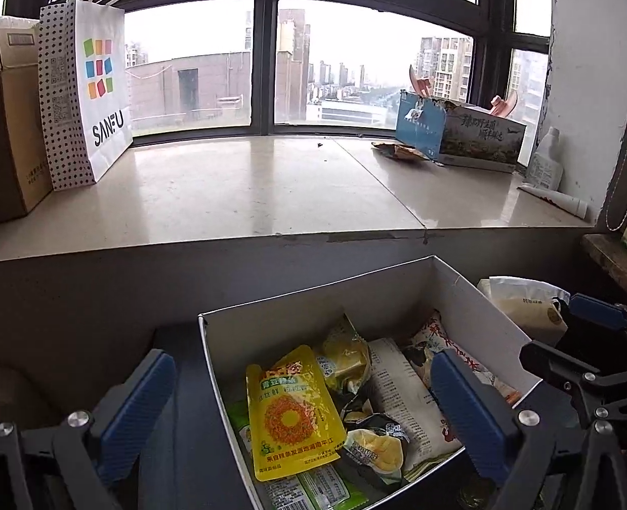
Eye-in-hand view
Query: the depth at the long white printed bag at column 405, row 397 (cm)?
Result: 29.2 cm
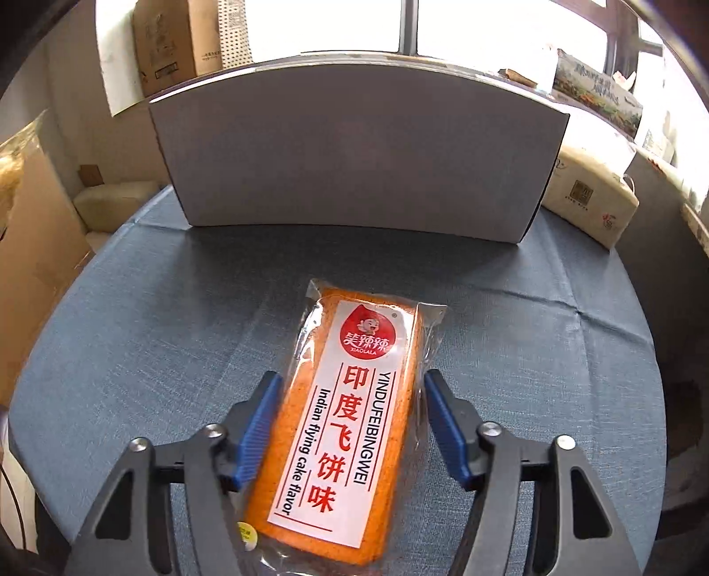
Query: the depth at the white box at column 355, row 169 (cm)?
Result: 16.1 cm
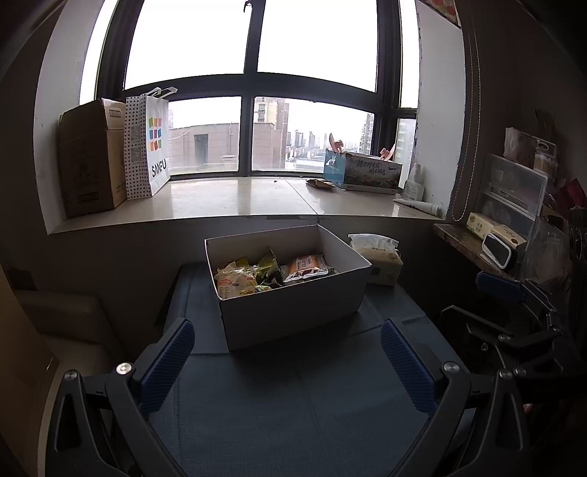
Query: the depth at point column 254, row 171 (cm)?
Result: 106.9 cm
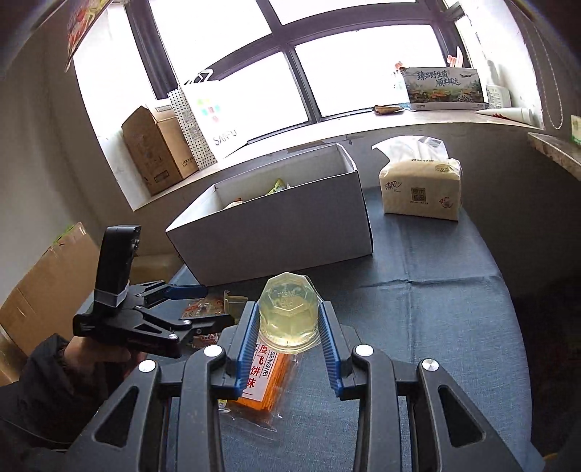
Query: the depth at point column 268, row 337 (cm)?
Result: 12.2 cm
